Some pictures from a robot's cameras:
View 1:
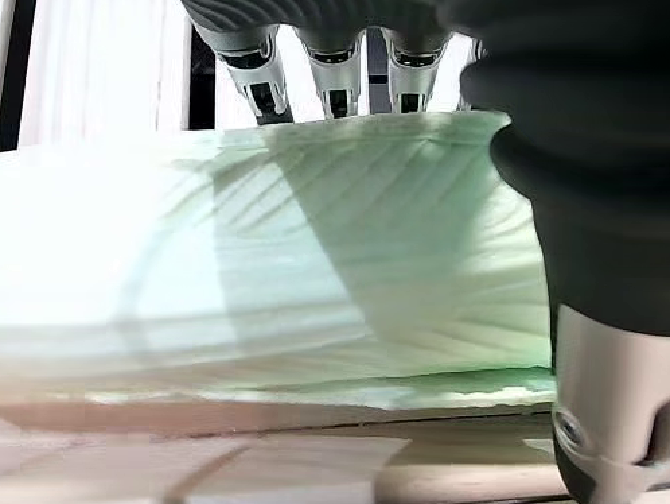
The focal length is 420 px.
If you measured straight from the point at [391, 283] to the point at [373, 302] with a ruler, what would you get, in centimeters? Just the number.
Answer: 0.6
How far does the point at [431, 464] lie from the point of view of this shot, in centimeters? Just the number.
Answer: 7.3
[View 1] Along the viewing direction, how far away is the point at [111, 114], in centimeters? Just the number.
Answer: 16.9
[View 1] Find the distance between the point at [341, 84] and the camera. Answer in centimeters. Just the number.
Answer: 13.2
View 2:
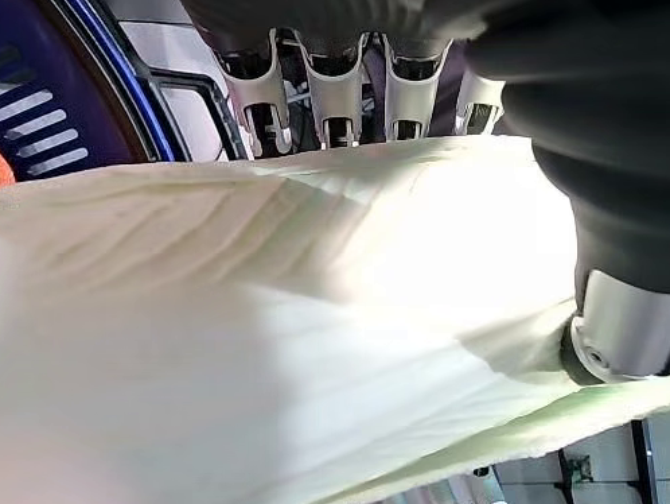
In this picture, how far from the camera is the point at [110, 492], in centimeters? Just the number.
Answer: 10.1
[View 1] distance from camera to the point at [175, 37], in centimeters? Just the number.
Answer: 17.1
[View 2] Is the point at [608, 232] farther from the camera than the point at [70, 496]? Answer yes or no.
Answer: No
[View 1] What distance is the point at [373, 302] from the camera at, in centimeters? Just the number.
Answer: 10.1
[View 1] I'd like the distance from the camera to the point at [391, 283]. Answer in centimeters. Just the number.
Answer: 10.1
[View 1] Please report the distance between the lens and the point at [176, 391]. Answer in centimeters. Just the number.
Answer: 11.7
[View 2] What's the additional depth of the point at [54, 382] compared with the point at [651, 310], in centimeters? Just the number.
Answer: 4.2
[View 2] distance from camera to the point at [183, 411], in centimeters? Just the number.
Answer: 10.7
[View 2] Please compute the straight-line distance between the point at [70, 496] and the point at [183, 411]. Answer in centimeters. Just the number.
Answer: 2.9
